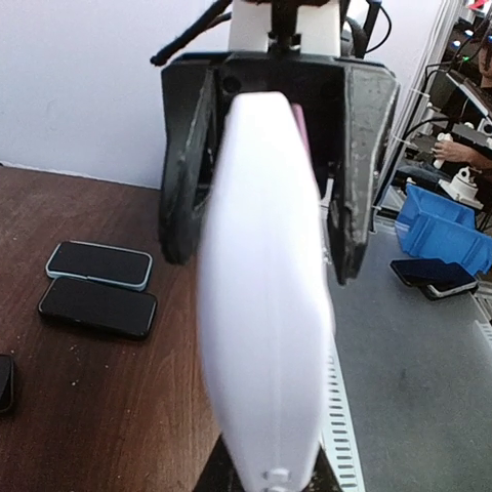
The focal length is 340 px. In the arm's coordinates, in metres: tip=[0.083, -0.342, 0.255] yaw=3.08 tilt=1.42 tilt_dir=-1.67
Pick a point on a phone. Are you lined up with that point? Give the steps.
Phone: at (110, 310)
Going straight down, the gripper lands: below the image
Offset right in the image ≈ -0.154 m
Offset up in the image ≈ 0.245 m
Image right, in the arm's axes = (cos(yaw), sin(yaw)) = (cos(3.08), sin(3.08)) = (-0.998, 0.062)
Image up, in the arm's axes = (-sin(yaw), cos(yaw)) = (-0.062, -0.998)
Move = offset right × image right + offset up × image up = -0.154 × (-0.998, 0.062) + 0.245 × (-0.062, -0.998) = (0.139, -0.254) m
New position = tip + move = (0.083, -0.342) + (0.139, -0.254) = (0.222, -0.596) m
Distance to move = √(0.139² + (-0.254)²) = 0.290 m
Lined up (within 0.02 m)? 0.290 ≥ 0.02, so no
